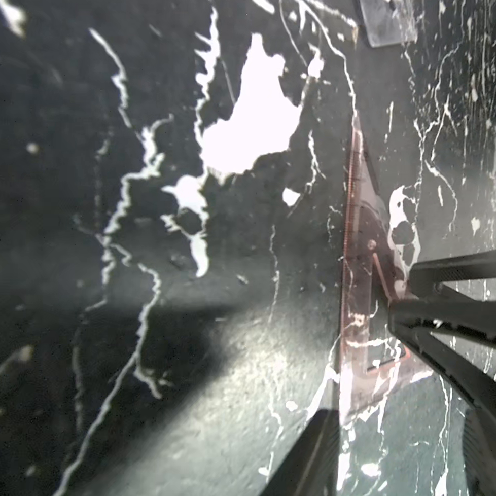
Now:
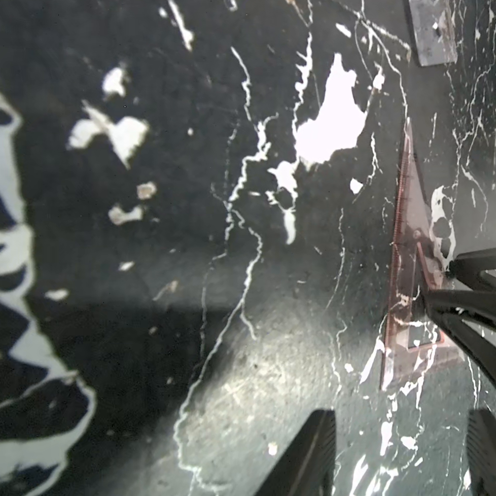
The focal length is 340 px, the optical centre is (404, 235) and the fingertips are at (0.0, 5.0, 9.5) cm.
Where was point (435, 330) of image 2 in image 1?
[398, 346]
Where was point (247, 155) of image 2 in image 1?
[128, 173]
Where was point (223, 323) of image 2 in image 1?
[109, 386]
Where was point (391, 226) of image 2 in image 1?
[339, 238]
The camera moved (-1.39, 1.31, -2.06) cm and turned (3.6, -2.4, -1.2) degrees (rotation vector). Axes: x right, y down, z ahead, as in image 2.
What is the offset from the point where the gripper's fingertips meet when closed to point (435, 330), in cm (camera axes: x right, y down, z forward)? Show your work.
In image 1: (398, 346)
Lens distortion: small
Without the rotation = (398, 346) rotated by (-3.6, 2.4, 1.2) degrees = (410, 370)
Parallax in y = 370 - 330 = 40 px
Pixels from centre = 370 - 235 = 135 px
Depth = (focal length · move down - pixels from centre · move ahead) / parallax = (340 · 1.31 - 135 · (-2.06)) / 40 = (445.4 - (-278.1)) / 40 = 723.5 / 40 = 18.1 cm
Right of the camera ≈ 1.6 cm
Down from the camera ≈ 4.7 cm
From the fingertips = (right, down, depth) - fingertips = (1.6, 4.7, 18.1) - (0.0, 5.0, 9.5) = (1.6, -0.3, 8.6) cm
If I closed now, would that point be between the fingertips? no
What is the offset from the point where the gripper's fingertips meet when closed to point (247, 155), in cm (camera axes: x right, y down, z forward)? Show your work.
In image 1: (128, 173)
Lens distortion: small
Without the rotation = (128, 173) rotated by (-3.6, 2.4, 1.2) degrees = (154, 191)
Parallax in x = 154 - 247 = -93 px
Pixels from centre = 154 - 404 = -250 px
Depth = (focal length · move right - pixels from centre · move ahead) / parallax = (340 · (-1.39) - (-250) · (-2.06)) / (-93) = (-472.6 - 515) / (-93) = -987.6 / (-93) = 10.6 cm
Right of the camera ≈ -4.9 cm
Down from the camera ≈ -2.3 cm
From the fingertips = (right, down, depth) - fingertips = (-4.9, -2.3, 10.6) - (0.0, 5.0, 9.5) = (-4.9, -7.3, 1.1) cm
If I closed now, would that point be between the fingertips? no
